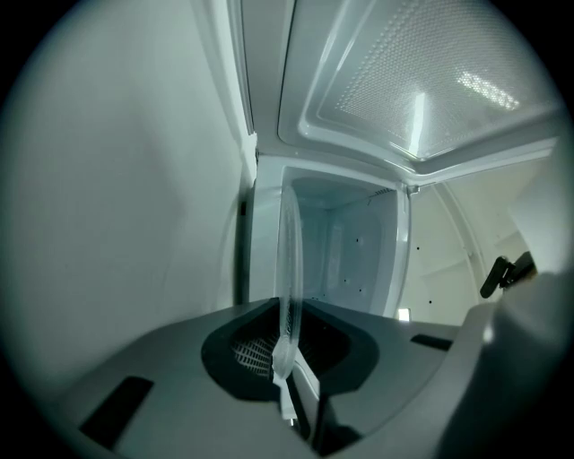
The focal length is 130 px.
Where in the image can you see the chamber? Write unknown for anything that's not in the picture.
[346, 242]
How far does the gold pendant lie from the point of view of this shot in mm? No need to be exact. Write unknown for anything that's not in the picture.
unknown
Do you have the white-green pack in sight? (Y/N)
N
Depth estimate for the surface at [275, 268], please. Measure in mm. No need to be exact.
132
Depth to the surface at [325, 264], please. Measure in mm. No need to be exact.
401
